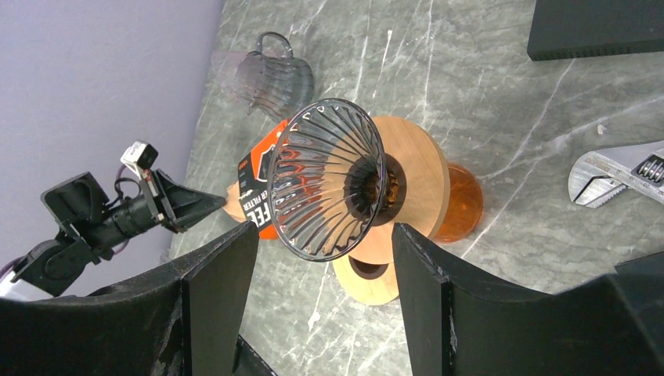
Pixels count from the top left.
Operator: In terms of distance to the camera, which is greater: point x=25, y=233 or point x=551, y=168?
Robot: I think point x=25, y=233.
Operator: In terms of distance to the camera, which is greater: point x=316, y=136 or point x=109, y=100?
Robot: I think point x=109, y=100.
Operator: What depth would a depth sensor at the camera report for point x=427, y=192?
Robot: 24.7 centimetres.
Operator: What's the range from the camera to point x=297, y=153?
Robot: The depth is 26.3 centimetres.
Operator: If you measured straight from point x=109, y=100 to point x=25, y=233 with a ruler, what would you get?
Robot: About 30.0 centimetres.
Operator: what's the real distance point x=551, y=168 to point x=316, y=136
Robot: Around 22.6 centimetres, point to point.
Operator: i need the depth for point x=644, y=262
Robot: 25.2 centimetres from the camera.
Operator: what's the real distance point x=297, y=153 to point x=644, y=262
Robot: The distance is about 27.5 centimetres.
